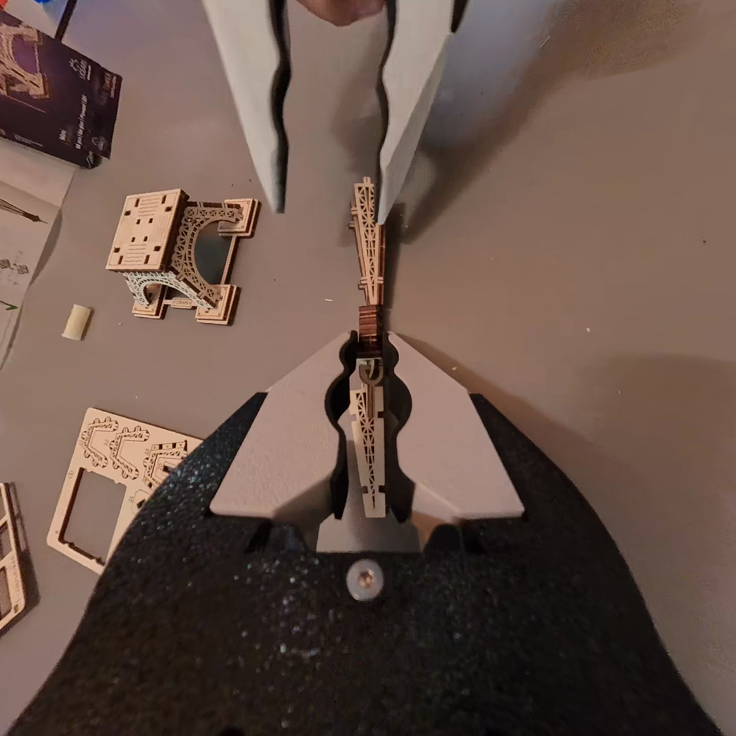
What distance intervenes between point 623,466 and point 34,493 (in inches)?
13.81

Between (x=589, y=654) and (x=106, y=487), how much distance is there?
255mm

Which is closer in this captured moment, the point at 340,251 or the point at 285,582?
the point at 285,582

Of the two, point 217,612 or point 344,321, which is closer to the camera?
point 217,612

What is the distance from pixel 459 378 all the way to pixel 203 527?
0.113 meters

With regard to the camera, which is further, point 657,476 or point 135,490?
point 135,490

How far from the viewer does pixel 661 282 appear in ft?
0.404

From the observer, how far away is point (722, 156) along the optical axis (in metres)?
0.124

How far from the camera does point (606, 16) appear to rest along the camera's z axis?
14.9 cm

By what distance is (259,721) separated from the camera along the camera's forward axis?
0.122 feet

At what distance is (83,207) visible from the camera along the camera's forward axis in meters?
0.263

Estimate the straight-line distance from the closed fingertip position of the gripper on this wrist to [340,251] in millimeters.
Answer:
58

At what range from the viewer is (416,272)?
0.157 metres

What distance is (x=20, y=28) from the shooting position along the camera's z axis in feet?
0.787

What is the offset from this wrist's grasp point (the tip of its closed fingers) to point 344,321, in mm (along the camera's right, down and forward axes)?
(-12, -10, 13)

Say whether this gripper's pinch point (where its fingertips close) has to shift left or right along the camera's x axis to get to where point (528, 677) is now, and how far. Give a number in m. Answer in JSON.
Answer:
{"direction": "right", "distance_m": 0.021}

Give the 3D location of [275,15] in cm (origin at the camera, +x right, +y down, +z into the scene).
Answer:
(-3.0, -11.5, 10.1)

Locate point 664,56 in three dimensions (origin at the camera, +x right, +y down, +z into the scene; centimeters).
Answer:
(13.2, -13.9, 13.7)

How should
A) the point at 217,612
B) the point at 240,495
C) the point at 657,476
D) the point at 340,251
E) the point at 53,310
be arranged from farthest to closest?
the point at 53,310 > the point at 340,251 > the point at 657,476 > the point at 240,495 > the point at 217,612

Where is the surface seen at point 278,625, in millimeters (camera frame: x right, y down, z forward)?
(-13, 37, 45)

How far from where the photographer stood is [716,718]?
98 mm

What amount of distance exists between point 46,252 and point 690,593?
0.452 m

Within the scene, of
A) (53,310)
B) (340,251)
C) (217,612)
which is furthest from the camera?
(53,310)

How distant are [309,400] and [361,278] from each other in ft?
0.261

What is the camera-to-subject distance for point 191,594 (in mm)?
48

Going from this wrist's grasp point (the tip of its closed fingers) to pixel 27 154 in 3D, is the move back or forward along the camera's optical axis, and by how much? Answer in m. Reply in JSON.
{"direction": "forward", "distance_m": 0.104}

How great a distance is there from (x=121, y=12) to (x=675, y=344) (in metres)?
0.529
